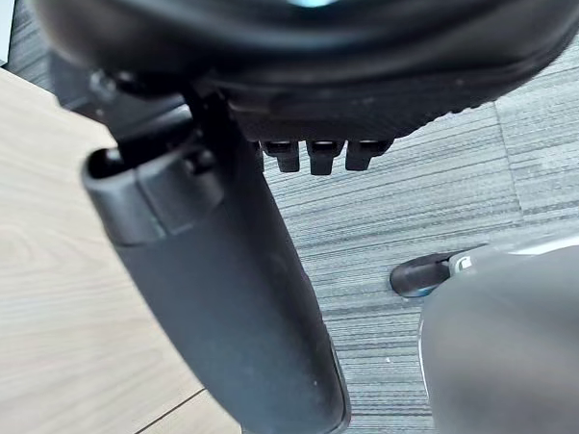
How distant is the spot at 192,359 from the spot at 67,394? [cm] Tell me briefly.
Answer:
approx 37.7 centimeters
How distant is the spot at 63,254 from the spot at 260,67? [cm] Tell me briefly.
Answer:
approx 39.7 centimeters
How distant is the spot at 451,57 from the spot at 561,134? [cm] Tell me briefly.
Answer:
approx 65.9 centimeters
